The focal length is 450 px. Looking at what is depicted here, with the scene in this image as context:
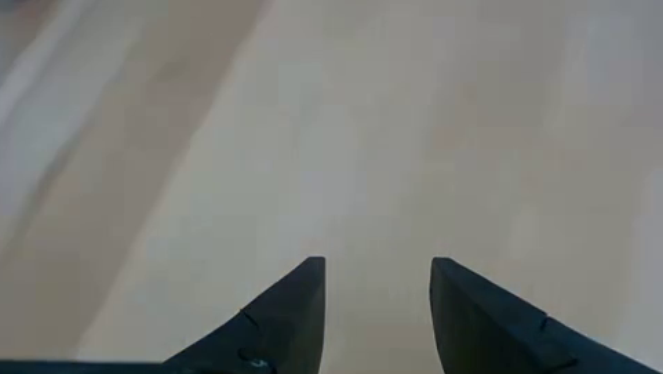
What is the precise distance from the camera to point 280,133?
193mm

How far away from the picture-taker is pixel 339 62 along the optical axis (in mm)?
204

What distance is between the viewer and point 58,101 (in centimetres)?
19.4

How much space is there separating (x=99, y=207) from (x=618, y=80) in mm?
235

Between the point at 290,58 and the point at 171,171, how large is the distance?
7.3 centimetres

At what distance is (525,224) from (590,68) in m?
0.083

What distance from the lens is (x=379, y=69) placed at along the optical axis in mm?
204

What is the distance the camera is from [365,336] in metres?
0.169

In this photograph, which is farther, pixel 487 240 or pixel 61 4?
pixel 61 4

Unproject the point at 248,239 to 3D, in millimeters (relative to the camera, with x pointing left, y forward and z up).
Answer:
(33, 179, -21)

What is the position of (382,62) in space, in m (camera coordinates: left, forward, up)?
(-0.023, 0.205, 0.056)

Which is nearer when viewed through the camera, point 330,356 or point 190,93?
point 330,356

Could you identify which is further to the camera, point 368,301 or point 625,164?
point 625,164

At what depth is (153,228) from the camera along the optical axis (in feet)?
0.587

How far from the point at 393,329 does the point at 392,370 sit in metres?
0.015

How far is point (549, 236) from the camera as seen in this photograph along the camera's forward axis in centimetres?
18.3

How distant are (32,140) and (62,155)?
1.6 centimetres

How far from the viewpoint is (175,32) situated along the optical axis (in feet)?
0.678

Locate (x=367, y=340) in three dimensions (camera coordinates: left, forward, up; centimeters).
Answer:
(-1.4, 16.9, -5.8)

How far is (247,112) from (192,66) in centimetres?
3.4

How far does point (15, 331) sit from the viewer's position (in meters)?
0.165
